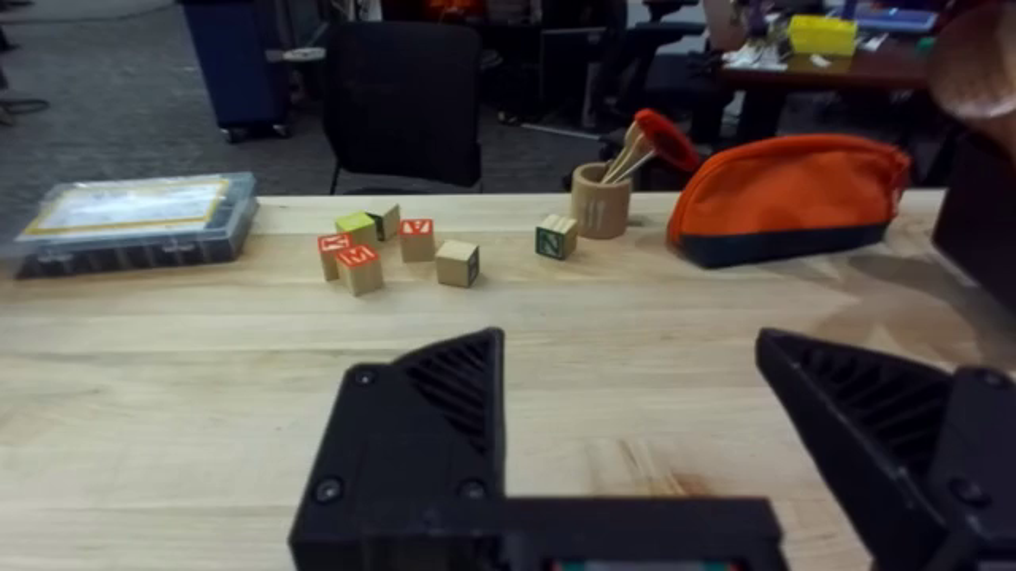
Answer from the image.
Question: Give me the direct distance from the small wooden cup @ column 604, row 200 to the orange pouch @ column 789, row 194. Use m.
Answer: Approximately 0.169 metres.

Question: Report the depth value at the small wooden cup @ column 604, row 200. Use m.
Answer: 0.559 metres from the camera.

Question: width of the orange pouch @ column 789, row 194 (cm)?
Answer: About 11.3 centimetres.

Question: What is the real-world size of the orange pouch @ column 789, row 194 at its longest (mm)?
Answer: around 234 millimetres

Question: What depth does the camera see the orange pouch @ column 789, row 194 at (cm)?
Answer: Maybe 53.4 centimetres.

